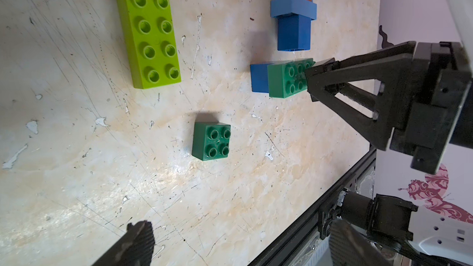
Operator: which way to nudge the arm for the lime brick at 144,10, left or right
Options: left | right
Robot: left
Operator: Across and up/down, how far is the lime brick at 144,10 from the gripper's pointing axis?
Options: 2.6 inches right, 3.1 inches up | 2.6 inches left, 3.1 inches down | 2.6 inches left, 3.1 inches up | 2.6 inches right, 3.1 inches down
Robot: 2.6 inches left, 3.1 inches up
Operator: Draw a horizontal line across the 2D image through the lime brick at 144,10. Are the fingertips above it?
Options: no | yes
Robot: no
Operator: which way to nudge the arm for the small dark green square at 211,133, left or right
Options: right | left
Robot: left
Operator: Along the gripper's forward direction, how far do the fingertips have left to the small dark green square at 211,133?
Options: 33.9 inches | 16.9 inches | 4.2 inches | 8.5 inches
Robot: 4.2 inches
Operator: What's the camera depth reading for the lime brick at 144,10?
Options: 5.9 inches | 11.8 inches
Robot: 5.9 inches
